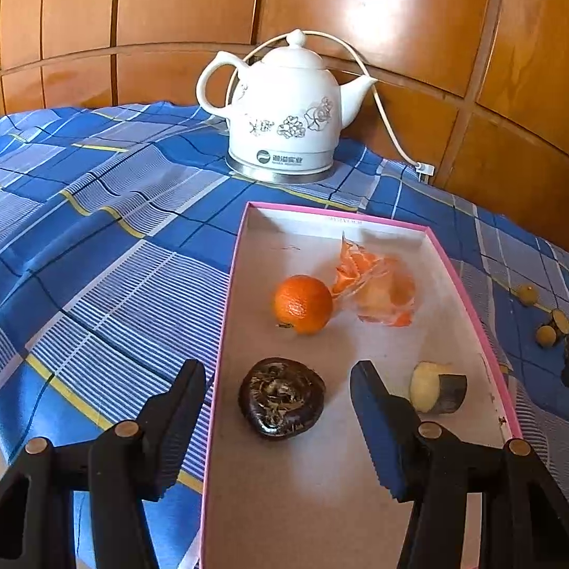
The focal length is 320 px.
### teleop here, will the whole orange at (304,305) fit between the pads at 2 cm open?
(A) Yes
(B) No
(B) No

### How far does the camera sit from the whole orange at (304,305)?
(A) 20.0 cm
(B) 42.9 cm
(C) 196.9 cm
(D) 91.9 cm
(A) 20.0 cm

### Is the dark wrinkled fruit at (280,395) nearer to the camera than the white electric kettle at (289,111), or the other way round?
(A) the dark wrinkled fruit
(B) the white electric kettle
(A) the dark wrinkled fruit

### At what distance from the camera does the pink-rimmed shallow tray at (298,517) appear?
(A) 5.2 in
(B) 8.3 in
(A) 5.2 in

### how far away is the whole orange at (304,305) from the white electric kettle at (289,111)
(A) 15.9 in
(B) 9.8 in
(B) 9.8 in

